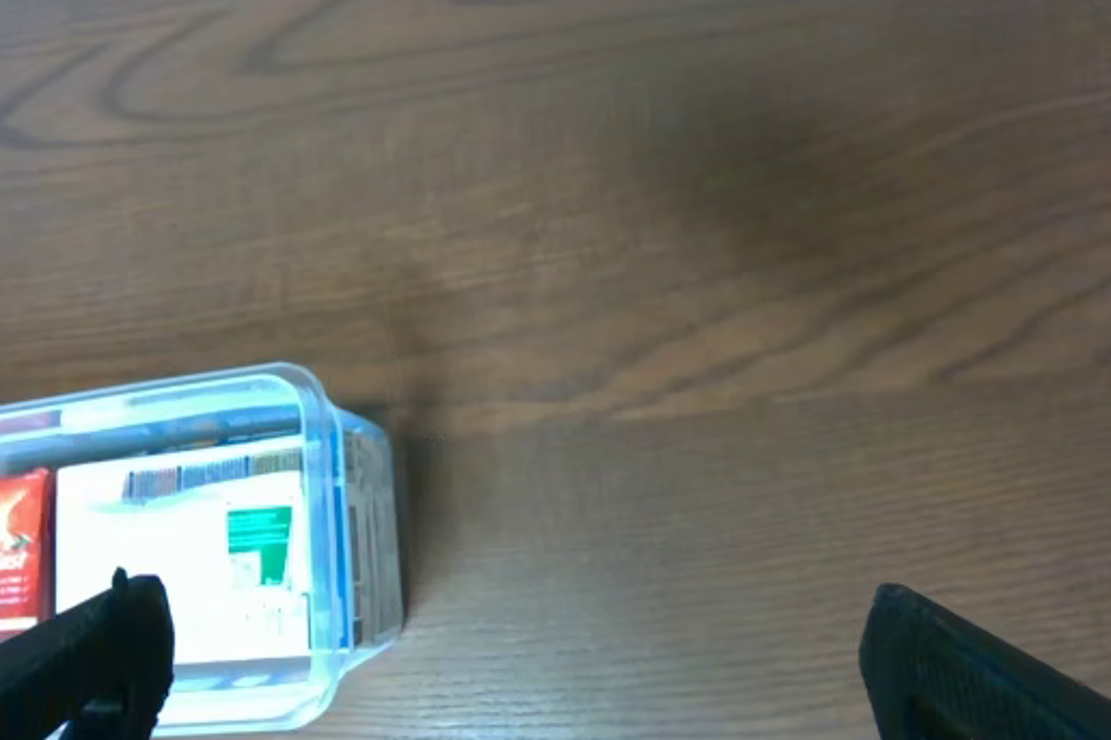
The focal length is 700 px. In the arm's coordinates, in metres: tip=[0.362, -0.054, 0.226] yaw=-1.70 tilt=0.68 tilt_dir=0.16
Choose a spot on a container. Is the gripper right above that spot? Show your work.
Container: at (259, 693)
Going straight down, the gripper lands at: (634, 566)
Gap right in the image ≈ -0.150 m
Gap up in the image ≈ -0.051 m
Image right, in the arm's axes = (cos(yaw), sin(yaw)) = (cos(-1.70), sin(-1.70)) = (-0.129, -0.992)
Image up, in the arm's axes = (-sin(yaw), cos(yaw)) = (0.992, -0.129)
Move = gap right · image right + gap up · image up = -0.150 · (-0.129, -0.992) + (-0.051) · (0.992, -0.129) = (-0.031, 0.155) m
New position = tip + move = (0.362, -0.054) + (-0.031, 0.155) = (0.331, 0.101) m
Distance to move = √((-0.031)² + 0.155²) = 0.158 m
Lined up (within 0.02 m)? 0.158 ≥ 0.02, so no
